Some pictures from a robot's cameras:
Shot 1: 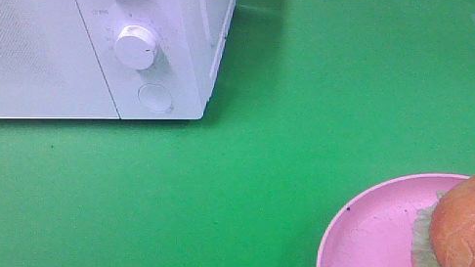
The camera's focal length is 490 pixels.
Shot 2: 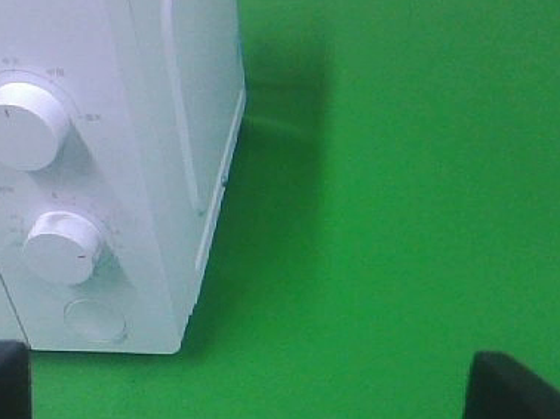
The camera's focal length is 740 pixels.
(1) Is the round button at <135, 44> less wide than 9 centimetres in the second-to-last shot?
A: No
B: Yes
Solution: B
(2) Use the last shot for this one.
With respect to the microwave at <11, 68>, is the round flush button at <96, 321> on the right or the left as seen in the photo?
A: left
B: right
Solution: B
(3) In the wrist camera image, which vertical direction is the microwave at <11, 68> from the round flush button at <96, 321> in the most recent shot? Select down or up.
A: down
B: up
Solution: B
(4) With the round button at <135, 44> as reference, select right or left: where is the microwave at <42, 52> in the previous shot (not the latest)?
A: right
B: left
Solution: B
